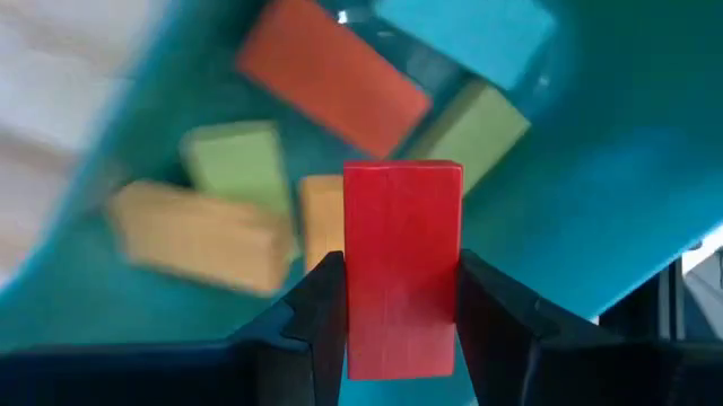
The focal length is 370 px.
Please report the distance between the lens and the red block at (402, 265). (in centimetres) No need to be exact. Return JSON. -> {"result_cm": 9}
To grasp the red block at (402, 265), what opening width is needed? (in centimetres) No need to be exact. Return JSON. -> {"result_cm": 3}
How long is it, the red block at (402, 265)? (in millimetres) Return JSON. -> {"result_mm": 59}
